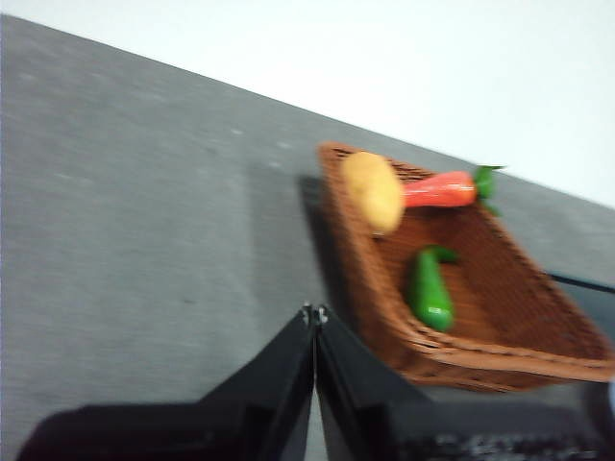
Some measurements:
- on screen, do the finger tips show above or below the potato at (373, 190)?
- The finger tips appear below the potato at (373, 190) in the photo.
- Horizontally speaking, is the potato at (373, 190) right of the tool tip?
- yes
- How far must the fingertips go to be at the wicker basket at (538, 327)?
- Around 0.296 meters to the wicker basket at (538, 327).
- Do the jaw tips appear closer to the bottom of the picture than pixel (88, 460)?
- No.
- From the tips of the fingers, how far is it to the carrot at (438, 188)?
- It measures 0.369 meters.
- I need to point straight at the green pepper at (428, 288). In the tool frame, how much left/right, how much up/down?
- It's 0.088 meters right and 0.090 meters down.
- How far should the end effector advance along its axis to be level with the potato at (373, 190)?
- Roughly 0.269 meters.
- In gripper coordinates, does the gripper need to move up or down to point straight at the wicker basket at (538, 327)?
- You'd move down.
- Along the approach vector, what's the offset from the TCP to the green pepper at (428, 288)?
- About 0.189 meters.
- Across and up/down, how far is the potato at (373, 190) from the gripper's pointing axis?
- Move the gripper 0.053 meters right and 0.032 meters down.
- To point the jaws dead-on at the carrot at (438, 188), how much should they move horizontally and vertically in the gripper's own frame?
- Move 0.133 meters right and 0.050 meters down.
